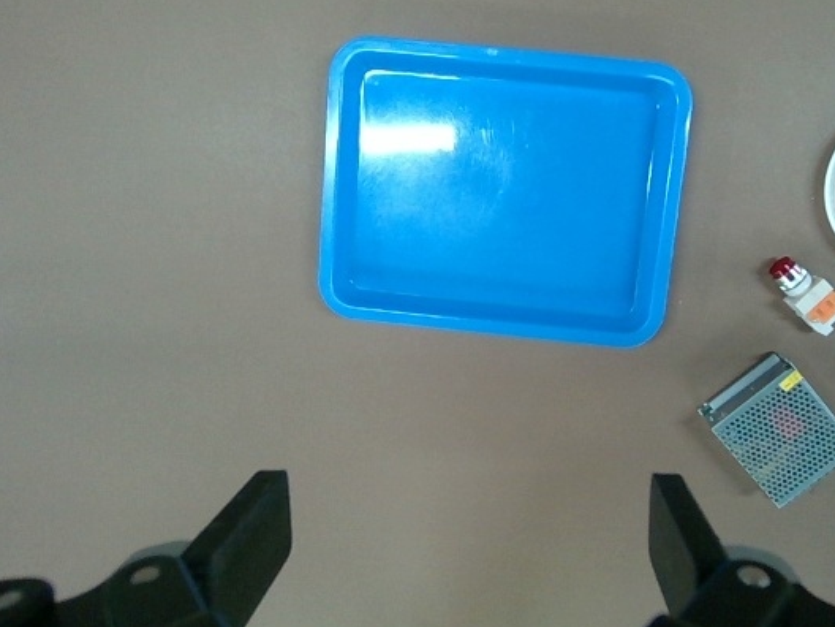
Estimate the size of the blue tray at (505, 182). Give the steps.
Real size ≈ 33.0 cm
Edges: (325, 173), (677, 208)
Size in the image = √((677 − 325)² + (208 − 173)²) = 354 px
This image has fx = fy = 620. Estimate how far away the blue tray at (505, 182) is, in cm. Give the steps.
Depth = focal length × real size ÷ size in the image = 620 × 33.0 ÷ 354 = 57.8 cm
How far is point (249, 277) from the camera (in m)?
0.617
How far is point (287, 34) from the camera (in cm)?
58.2
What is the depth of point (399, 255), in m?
0.609
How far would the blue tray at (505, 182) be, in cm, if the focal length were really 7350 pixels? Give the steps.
Depth = focal length × real size ÷ size in the image = 7350 × 33.0 ÷ 354 = 685.2 cm
